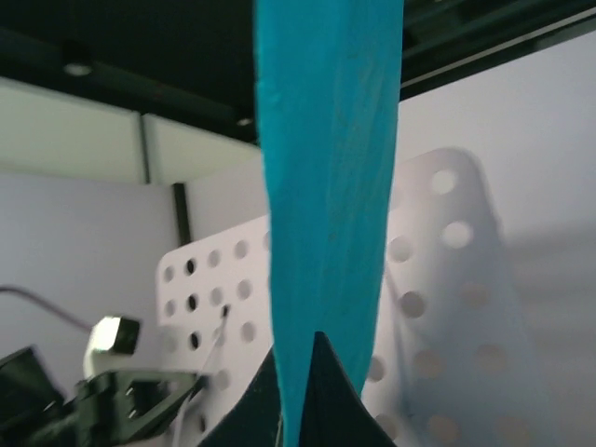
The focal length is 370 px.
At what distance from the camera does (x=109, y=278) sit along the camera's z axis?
776 mm

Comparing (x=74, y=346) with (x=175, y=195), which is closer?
(x=74, y=346)

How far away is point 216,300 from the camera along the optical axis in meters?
0.39

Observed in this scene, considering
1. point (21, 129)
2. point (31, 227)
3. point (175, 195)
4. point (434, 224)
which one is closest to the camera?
point (434, 224)

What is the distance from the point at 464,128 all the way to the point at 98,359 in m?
0.52

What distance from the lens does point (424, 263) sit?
265mm

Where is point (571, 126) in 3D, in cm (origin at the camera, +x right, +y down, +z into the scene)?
(31.3, -10.9, 41.1)

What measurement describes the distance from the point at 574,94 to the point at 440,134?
6.01 inches

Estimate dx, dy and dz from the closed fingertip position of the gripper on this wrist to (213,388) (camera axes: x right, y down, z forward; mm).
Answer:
(-87, 137, 272)

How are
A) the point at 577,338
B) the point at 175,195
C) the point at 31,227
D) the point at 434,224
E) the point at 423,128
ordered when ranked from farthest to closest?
the point at 175,195
the point at 31,227
the point at 423,128
the point at 577,338
the point at 434,224

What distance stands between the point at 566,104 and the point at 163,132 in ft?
3.02

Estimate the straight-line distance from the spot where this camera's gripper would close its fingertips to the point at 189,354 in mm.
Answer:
343

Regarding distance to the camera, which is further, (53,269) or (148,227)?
(148,227)

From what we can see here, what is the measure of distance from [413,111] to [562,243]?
0.854ft

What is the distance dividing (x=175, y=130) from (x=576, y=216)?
96.3 centimetres

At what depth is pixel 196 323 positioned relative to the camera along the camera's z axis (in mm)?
398

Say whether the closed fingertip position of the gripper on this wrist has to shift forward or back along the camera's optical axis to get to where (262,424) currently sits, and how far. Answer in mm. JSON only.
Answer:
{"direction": "back", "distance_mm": 40}

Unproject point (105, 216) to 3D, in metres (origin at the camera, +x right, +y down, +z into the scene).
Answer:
(-0.421, -0.011, 0.795)

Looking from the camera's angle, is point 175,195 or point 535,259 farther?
point 175,195

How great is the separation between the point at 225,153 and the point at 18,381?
910mm

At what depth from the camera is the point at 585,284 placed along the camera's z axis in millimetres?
373

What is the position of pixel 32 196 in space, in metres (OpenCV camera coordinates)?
(-0.511, -0.048, 0.693)

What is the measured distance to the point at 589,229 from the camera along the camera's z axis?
38.2 cm

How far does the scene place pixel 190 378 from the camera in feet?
1.19

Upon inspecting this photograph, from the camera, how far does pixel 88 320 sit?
73.0 centimetres

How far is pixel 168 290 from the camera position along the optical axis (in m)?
0.44

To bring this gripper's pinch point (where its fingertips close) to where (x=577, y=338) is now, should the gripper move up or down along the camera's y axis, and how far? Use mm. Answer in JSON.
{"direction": "down", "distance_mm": 86}
